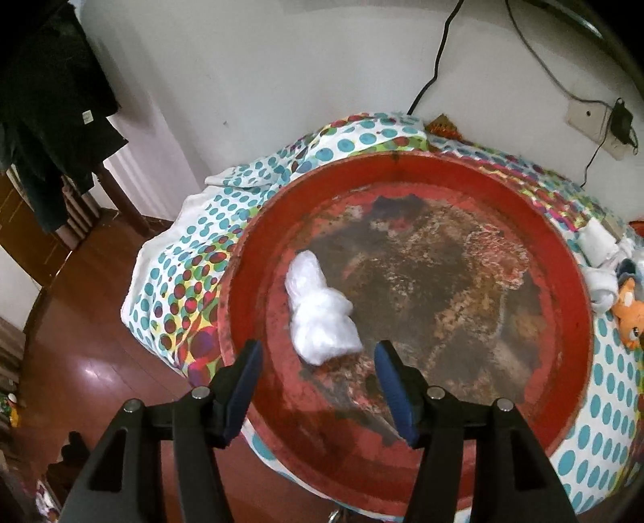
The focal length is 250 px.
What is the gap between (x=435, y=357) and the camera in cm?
16.1

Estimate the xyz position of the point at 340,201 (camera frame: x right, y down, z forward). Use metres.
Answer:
(0.025, -0.083, 0.262)

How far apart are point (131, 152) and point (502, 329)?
127.4 cm

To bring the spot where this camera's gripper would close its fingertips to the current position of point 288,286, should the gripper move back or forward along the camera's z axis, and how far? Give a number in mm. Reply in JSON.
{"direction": "forward", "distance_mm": 37}

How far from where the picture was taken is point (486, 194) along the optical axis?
226mm

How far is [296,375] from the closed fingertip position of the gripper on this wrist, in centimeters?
5.4

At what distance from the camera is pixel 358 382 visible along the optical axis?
160mm

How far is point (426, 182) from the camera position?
10.24 inches

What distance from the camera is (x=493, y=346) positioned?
0.509ft

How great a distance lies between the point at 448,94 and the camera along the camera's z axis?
0.936 ft

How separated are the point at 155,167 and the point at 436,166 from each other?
39.89 inches

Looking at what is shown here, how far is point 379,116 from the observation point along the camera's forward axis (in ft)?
1.102

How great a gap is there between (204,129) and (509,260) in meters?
0.741

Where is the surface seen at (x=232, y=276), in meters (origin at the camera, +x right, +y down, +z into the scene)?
(-0.064, -0.001, 0.177)

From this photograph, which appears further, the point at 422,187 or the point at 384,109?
the point at 384,109

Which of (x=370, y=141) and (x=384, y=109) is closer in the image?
(x=370, y=141)

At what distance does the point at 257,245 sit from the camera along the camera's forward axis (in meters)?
0.209

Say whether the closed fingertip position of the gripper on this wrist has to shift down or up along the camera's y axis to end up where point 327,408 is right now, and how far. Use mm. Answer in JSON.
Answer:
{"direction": "down", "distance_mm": 54}

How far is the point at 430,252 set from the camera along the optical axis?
21.2cm

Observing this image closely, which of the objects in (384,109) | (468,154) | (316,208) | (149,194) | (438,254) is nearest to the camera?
(438,254)

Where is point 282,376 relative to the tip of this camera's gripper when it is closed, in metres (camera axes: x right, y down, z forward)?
(-0.025, 0.037, 0.037)

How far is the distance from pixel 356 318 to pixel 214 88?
24.03 inches

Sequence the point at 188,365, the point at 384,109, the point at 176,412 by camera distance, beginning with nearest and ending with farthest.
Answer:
the point at 176,412 < the point at 188,365 < the point at 384,109

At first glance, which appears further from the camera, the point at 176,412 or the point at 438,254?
the point at 438,254

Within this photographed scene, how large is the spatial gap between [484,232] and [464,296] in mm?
90

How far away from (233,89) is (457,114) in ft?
1.556

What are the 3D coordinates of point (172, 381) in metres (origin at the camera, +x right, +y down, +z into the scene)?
(-0.555, 0.396, 0.763)
